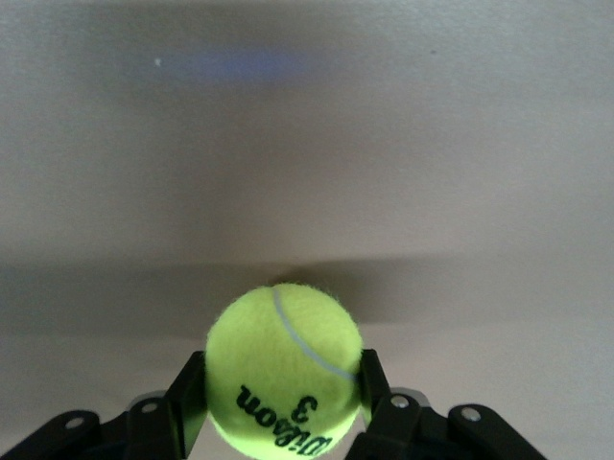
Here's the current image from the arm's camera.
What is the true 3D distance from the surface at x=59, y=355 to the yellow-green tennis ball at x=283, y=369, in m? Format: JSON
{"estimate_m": 0.135}
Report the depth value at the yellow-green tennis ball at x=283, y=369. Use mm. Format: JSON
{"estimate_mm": 119}
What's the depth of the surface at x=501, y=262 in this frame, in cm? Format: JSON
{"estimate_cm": 16.3}
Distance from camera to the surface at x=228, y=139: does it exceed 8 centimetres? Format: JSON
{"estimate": true}
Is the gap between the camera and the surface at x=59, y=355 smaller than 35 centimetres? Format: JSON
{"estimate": true}
